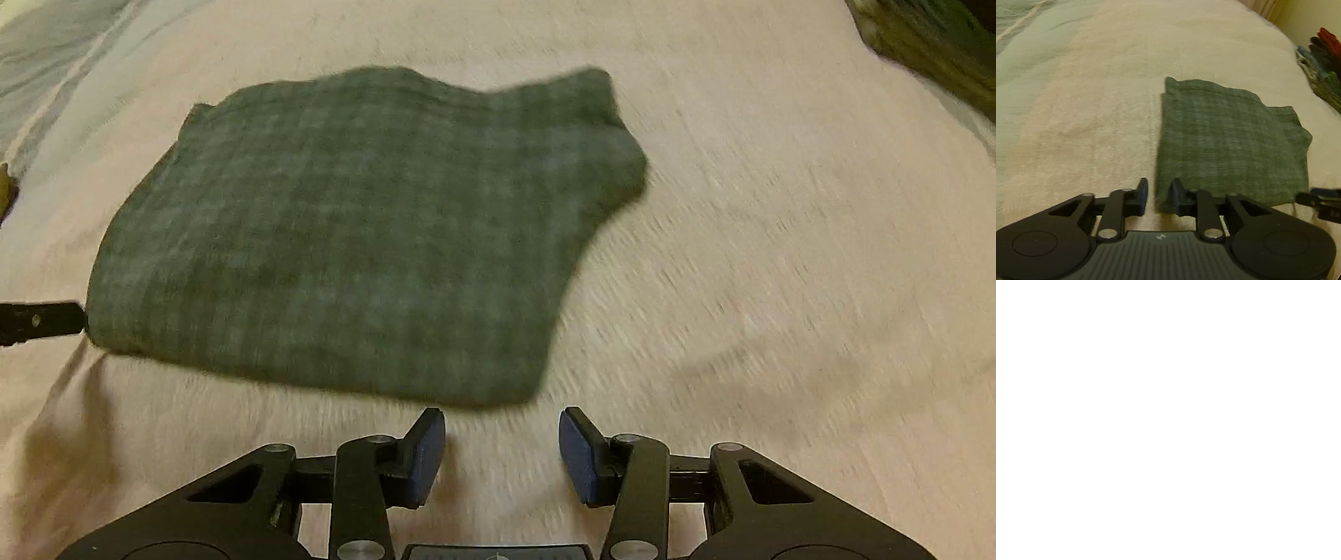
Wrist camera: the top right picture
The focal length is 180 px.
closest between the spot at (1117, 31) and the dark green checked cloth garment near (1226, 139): dark green checked cloth garment near (1226, 139)
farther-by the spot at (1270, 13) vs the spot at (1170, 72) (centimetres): 118
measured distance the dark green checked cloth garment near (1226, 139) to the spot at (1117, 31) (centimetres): 35
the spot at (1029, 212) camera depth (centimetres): 14
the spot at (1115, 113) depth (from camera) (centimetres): 23
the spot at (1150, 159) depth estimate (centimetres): 21
